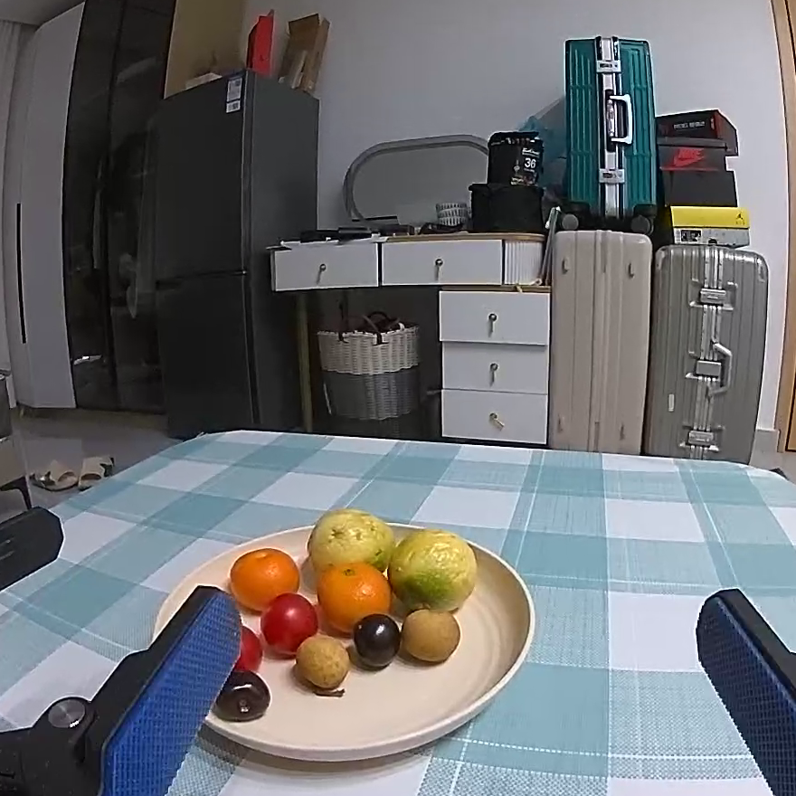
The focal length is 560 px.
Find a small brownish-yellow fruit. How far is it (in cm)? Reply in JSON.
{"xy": [431, 635], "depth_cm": 25.5}
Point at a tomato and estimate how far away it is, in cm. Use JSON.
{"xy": [289, 618], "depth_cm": 25.6}
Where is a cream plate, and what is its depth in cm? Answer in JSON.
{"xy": [400, 708], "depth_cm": 23.2}
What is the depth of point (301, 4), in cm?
192.4
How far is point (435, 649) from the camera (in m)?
0.255
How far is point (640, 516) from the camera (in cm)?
43.6
